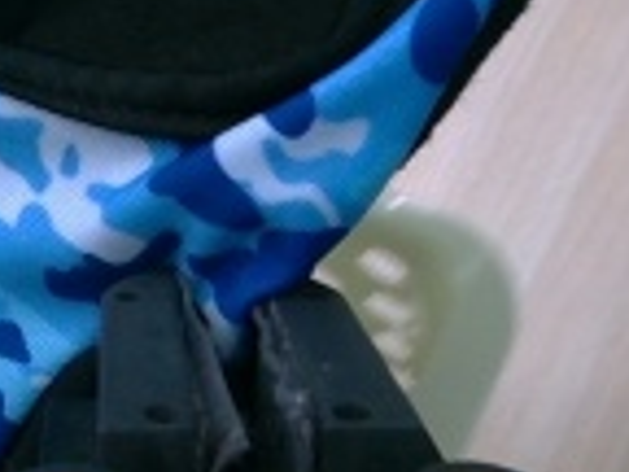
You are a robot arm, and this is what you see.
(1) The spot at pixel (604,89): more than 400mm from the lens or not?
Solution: no
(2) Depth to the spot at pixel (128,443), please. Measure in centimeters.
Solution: 6.9cm
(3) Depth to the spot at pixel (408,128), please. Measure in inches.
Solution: 3.5in
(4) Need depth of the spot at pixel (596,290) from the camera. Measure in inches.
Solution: 9.6in
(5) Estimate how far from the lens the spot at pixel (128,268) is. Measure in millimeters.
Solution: 92mm
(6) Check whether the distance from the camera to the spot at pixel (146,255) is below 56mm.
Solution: no
